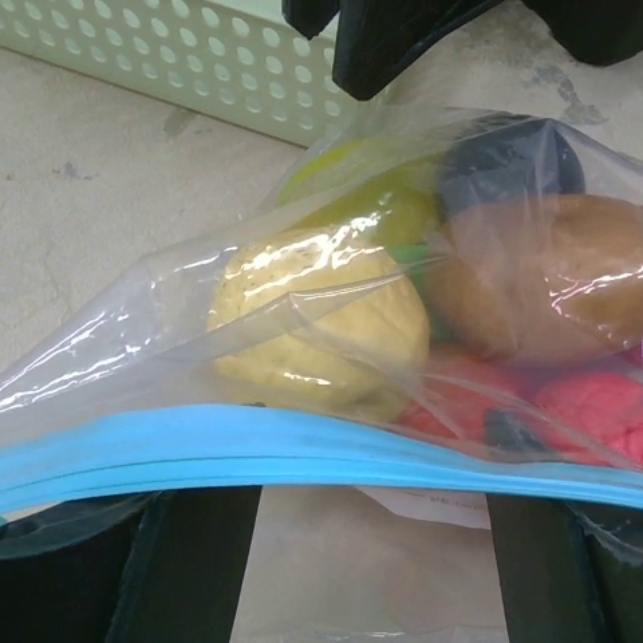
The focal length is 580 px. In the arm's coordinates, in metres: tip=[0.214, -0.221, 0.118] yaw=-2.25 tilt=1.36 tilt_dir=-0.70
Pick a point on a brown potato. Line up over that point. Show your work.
Brown potato: pixel (551, 284)
Going straight down, the gripper lands at: (357, 510)
Gap right in the image ≈ 0.054 m
Gap up in the image ≈ 0.048 m
Image right, in the arm's axes = (cos(yaw), sin(yaw)) = (cos(-2.25), sin(-2.25)) = (-0.628, -0.778)
Image up, in the arm's axes = (-sin(yaw), cos(yaw)) = (0.778, -0.628)
Move = gap right × image right + gap up × image up = 0.054 × (-0.628, -0.778) + 0.048 × (0.778, -0.628) = (0.003, -0.072) m
Goal = tip + move = (0.214, -0.221) + (0.003, -0.072) = (0.217, -0.293) m
Distance to move = √(0.003² + (-0.072)²) = 0.072 m
Lined up already (within 0.02 m)? 0.072 ≥ 0.02, so no
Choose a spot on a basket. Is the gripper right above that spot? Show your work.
Basket: pixel (208, 54)
Going straight down, the gripper lands at: (357, 510)
Gap right in the image ≈ -0.083 m
Gap up in the image ≈ 0.200 m
Image right, in the arm's axes = (cos(yaw), sin(yaw)) = (cos(-2.25), sin(-2.25)) = (-0.628, -0.778)
Image up, in the arm's axes = (-sin(yaw), cos(yaw)) = (0.778, -0.628)
Move = gap right × image right + gap up × image up = -0.083 × (-0.628, -0.778) + 0.200 × (0.778, -0.628) = (0.208, -0.061) m
Goal = tip + move = (0.214, -0.221) + (0.208, -0.061) = (0.422, -0.282) m
Distance to move = √(0.208² + (-0.061)²) = 0.217 m
Lined up (within 0.02 m)? 0.217 ≥ 0.02, so no
